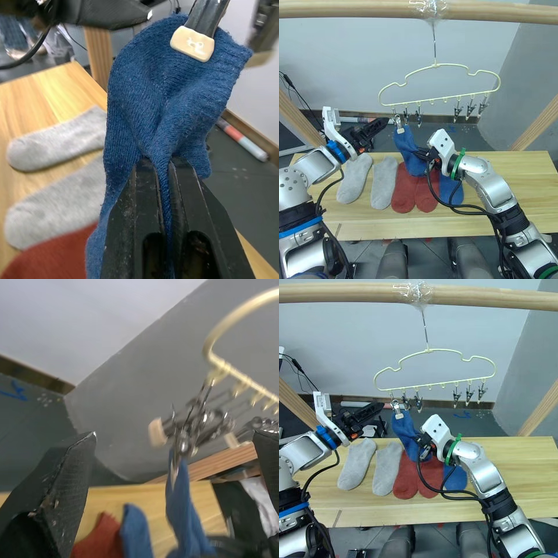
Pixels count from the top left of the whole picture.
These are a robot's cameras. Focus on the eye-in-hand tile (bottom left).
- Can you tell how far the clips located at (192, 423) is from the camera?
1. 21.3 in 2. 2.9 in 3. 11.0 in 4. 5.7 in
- 4.
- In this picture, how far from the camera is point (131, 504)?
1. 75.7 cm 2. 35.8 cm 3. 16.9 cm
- 2.
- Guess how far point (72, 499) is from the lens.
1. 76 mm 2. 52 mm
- 1.
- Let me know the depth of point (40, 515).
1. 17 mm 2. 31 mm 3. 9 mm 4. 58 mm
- 4.
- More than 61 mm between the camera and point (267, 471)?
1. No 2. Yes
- 2.
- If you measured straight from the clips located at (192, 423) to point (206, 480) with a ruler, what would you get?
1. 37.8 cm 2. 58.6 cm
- 2.
